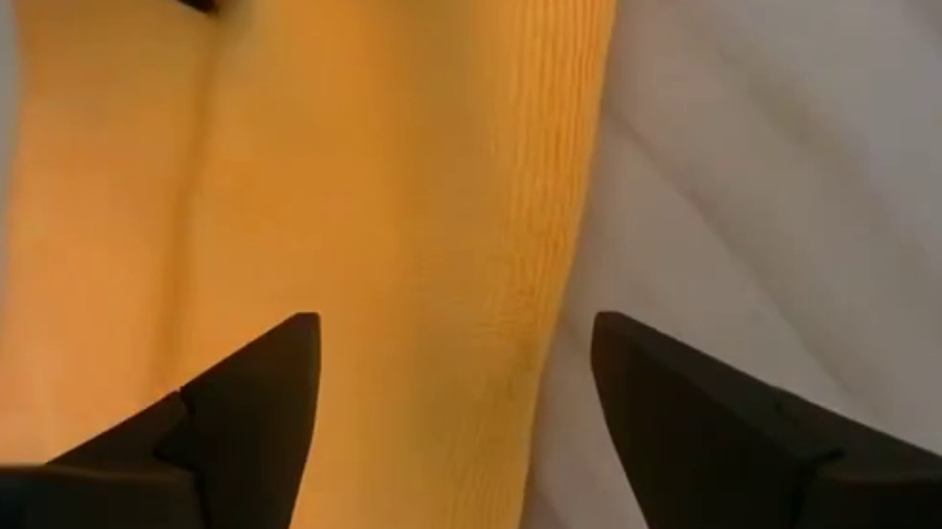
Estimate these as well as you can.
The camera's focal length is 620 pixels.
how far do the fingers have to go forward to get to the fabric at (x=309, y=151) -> 7.0 centimetres
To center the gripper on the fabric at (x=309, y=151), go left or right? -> left
